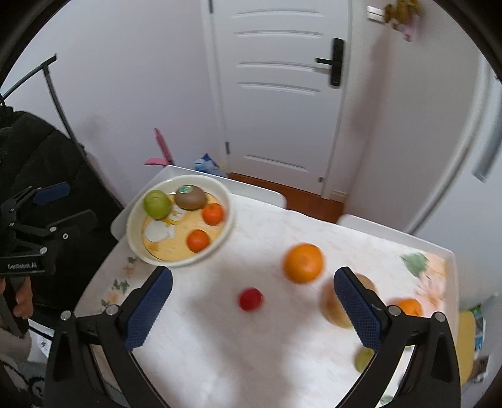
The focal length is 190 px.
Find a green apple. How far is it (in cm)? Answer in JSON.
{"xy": [157, 204], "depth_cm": 30.9}
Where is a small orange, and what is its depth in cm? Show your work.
Position in the image: (304, 262)
Opposite edges: (303, 243), (303, 283)
Apparent size = 283 - 243 = 40 px
Physical size ≈ 5.3 cm
Depth = focal length × physical size / apparent size = 190 × 5.3 / 40 = 25.2 cm
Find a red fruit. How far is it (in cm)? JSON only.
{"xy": [250, 298], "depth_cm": 22.7}
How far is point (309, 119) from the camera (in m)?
0.985
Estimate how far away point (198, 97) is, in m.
0.974
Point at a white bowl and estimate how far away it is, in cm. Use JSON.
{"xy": [211, 186], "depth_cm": 36.2}
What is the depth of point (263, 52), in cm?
76.8
